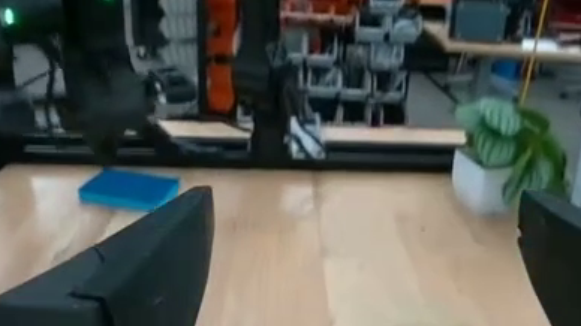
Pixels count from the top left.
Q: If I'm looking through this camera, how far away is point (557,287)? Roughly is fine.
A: About 0.09 meters.
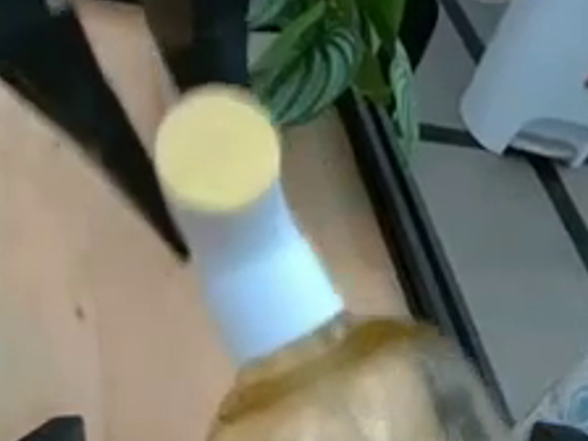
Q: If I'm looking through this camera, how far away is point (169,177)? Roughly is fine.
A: About 0.18 meters.
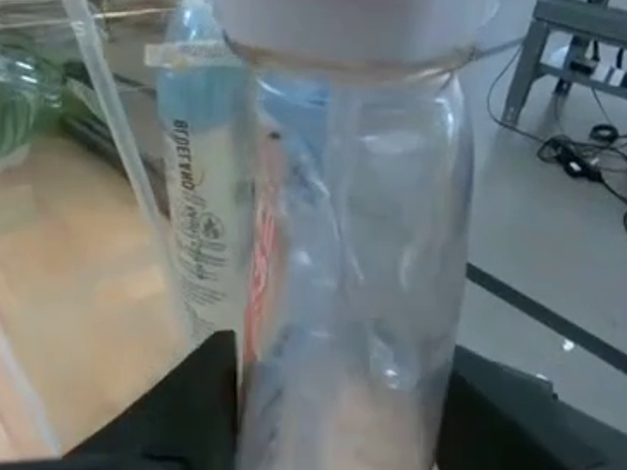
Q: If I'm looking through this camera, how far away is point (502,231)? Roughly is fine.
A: About 1.89 meters.
